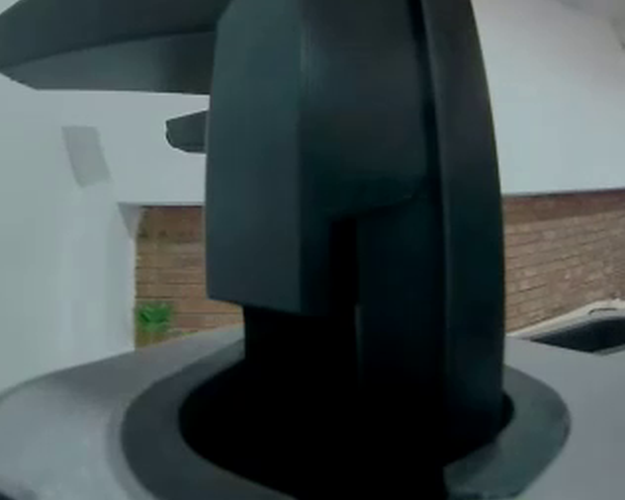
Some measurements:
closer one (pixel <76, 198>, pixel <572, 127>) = pixel <76, 198>
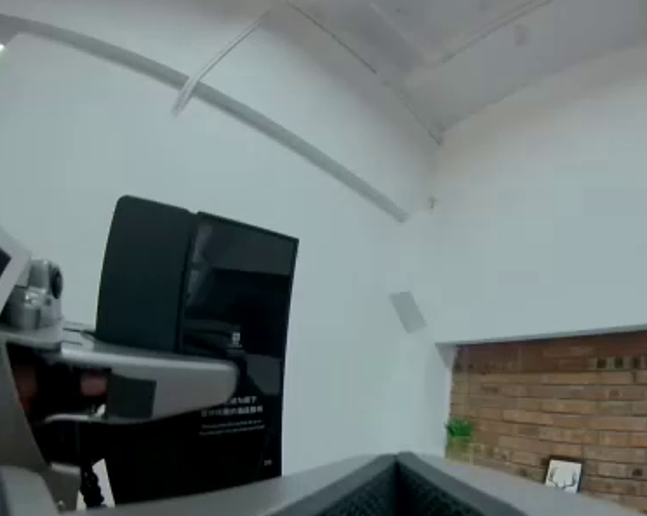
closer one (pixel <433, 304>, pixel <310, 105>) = pixel <433, 304>
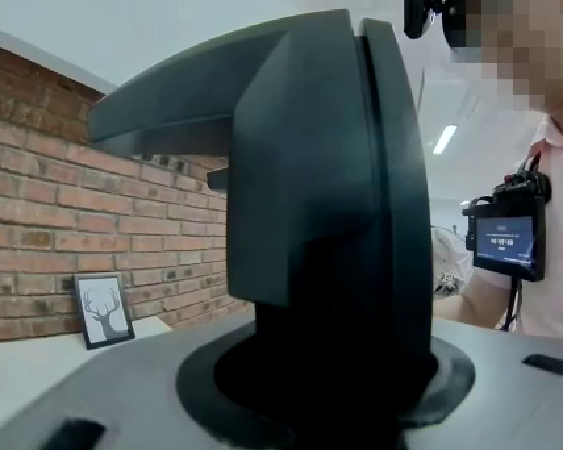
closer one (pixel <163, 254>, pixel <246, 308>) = pixel <163, 254>
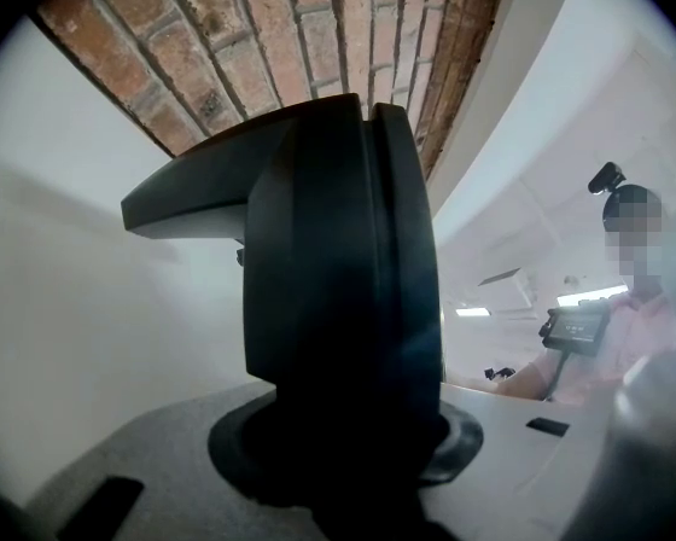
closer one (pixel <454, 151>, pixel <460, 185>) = pixel <454, 151>
